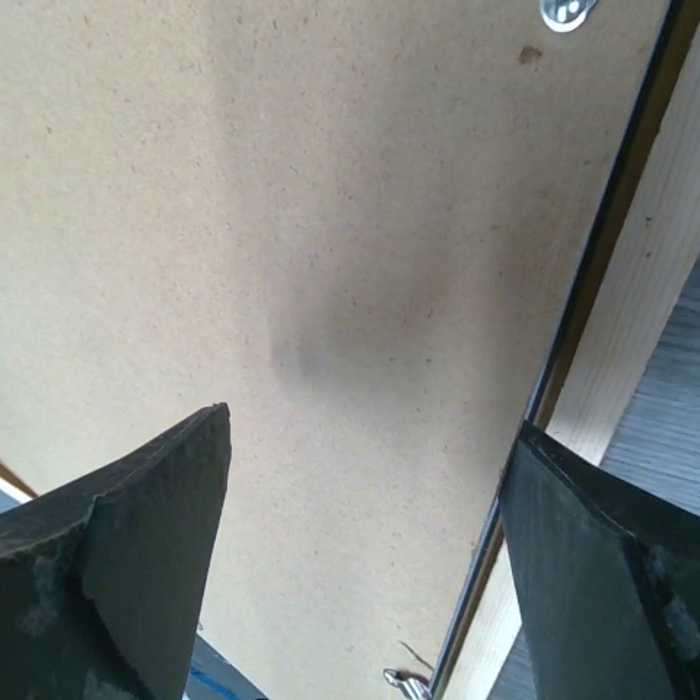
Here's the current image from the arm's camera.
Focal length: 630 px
Hey, is the hand aimed at the board at (x=260, y=190) to within about 0.05m?

yes

In the direction the fingers point, how far is the board at (x=260, y=190) ahead of the jaws in m?

0.06m

